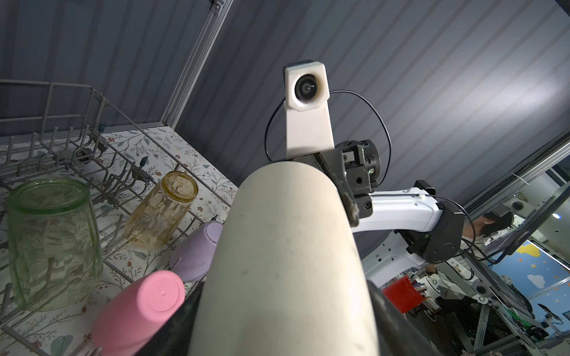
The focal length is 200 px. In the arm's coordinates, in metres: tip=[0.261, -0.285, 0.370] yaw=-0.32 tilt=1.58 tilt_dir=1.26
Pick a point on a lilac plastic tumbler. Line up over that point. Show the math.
Lilac plastic tumbler: pixel (194, 251)
Spot straight below the gripper: (285, 290)
Gap right in the image ≈ -0.031 m
Gap up in the image ≈ 0.197 m
Image right, in the arm's axes = (cos(yaw), sin(yaw)) = (cos(-0.32), sin(-0.32)) = (0.949, -0.315)
Image up, in the arm's axes = (-sin(yaw), cos(yaw)) = (0.315, 0.949)
Move = gap right · image right + gap up · image up = -0.031 · (0.949, -0.315) + 0.197 · (0.315, 0.949) = (0.033, 0.197) m
Goal = tip + move = (0.261, -0.285) + (0.033, 0.197) = (0.294, -0.088) m
Length of the move = √(0.033² + 0.197²) = 0.200 m
Already lined up (within 0.02 m)? 0.200 ≥ 0.02, so no
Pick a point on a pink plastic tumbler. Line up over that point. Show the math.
Pink plastic tumbler: pixel (131, 318)
Spot straight below the gripper: (285, 290)
Gap right in the image ≈ -0.060 m
Gap up in the image ≈ 0.076 m, ignoring height (the point only appears below the landing spot because of the viewpoint)
Image right, in the arm's axes = (cos(yaw), sin(yaw)) = (cos(-0.32), sin(-0.32)) = (0.949, -0.315)
Image up, in the arm's axes = (-sin(yaw), cos(yaw)) = (0.315, 0.949)
Move = gap right · image right + gap up · image up = -0.060 · (0.949, -0.315) + 0.076 · (0.315, 0.949) = (-0.033, 0.091) m
Goal = tip + move = (0.261, -0.285) + (-0.033, 0.091) = (0.228, -0.194) m
Length of the move = √((-0.033)² + 0.091²) = 0.097 m
Already lined up (within 0.02 m)? 0.097 ≥ 0.02, so no
